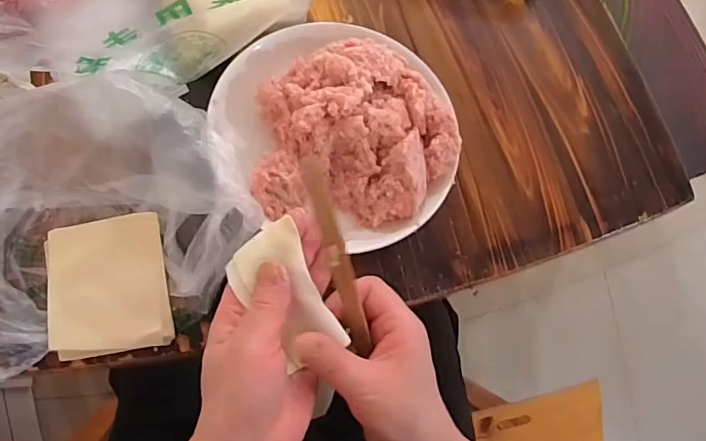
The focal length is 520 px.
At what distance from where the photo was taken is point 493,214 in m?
0.43

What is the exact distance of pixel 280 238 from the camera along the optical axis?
312mm

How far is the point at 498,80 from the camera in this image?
477mm

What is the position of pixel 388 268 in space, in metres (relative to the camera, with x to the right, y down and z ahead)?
(0.028, 0.038, 0.408)

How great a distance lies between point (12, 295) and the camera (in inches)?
13.34

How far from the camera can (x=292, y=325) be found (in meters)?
0.31

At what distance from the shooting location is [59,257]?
34.7cm

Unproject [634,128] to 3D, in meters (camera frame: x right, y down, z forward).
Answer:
(0.307, -0.087, 0.494)

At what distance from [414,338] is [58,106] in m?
0.32

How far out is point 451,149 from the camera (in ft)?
1.30

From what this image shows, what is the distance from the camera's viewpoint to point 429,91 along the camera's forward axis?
1.292 feet

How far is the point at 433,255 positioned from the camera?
0.41 meters

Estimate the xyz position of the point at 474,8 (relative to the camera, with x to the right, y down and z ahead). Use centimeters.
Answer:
(13.4, -21.4, 50.1)

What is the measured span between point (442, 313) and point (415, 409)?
469mm
